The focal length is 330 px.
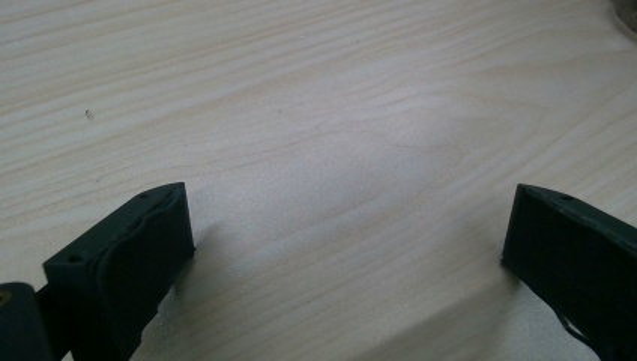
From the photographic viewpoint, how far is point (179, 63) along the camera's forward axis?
0.130 metres

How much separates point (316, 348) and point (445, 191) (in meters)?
0.061

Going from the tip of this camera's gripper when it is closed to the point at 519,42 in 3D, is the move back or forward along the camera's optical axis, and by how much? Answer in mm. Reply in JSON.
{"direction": "forward", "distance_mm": 21}

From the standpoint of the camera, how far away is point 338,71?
12.8 cm

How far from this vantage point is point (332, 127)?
11.6 centimetres

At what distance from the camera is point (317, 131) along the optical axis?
0.115m

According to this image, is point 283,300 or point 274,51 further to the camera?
point 274,51

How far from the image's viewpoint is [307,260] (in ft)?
0.312

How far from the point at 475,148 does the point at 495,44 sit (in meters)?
0.054

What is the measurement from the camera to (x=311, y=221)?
0.100m

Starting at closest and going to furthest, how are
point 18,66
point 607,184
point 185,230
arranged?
point 185,230 < point 607,184 < point 18,66

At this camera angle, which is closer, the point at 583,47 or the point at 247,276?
the point at 247,276

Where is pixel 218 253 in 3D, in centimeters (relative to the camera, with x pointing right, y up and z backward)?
(-3.0, -2.1, -9.6)

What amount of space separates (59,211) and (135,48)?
0.237 feet

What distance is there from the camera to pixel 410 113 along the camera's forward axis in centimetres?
11.8

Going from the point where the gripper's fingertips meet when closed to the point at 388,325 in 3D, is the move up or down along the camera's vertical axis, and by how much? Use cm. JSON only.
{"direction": "down", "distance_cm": 3.1}

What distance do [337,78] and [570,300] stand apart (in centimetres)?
9.8

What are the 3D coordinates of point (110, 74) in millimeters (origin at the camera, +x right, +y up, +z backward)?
(-82, 42, -128)

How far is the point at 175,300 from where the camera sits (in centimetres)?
9.1

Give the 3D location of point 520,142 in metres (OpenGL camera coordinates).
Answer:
(0.070, 0.013, -0.113)

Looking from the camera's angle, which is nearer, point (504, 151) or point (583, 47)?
point (504, 151)

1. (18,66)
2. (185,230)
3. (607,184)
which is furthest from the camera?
(18,66)

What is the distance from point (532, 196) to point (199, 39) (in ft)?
0.436

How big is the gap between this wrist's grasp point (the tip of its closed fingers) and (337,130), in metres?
0.026

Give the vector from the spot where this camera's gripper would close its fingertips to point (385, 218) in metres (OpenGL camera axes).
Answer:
(0.011, -0.004, 0.013)

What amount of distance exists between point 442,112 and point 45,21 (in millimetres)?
173

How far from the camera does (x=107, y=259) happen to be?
57 millimetres
